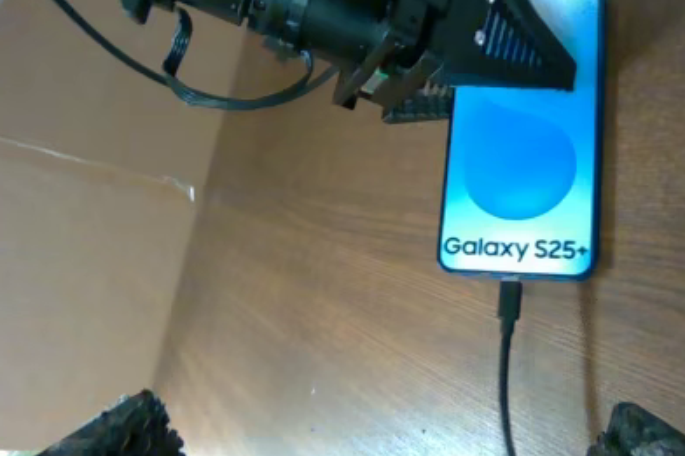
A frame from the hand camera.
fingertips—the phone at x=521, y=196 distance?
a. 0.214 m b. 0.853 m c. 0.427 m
a. 0.214 m

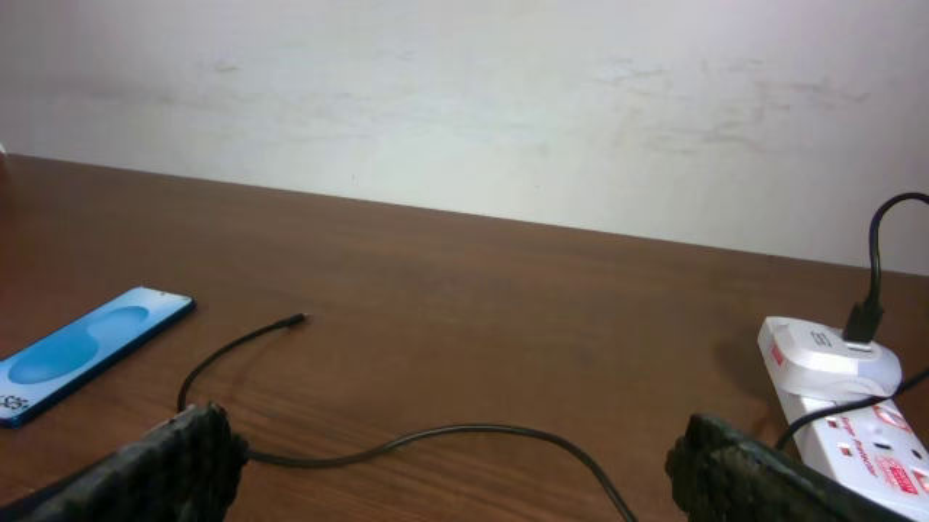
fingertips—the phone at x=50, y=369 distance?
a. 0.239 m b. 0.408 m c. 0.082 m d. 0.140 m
b. 0.408 m

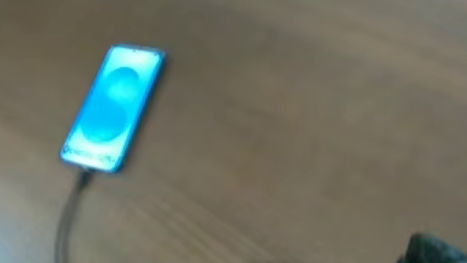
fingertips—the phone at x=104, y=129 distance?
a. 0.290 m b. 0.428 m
b. 0.428 m

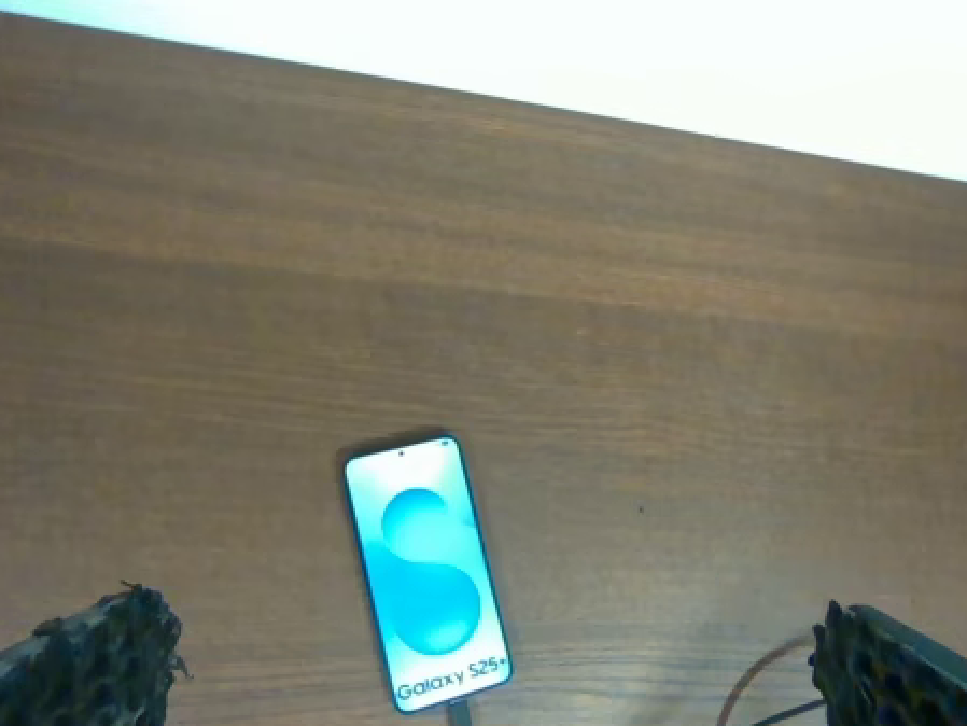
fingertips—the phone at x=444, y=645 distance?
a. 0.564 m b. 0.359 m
b. 0.359 m

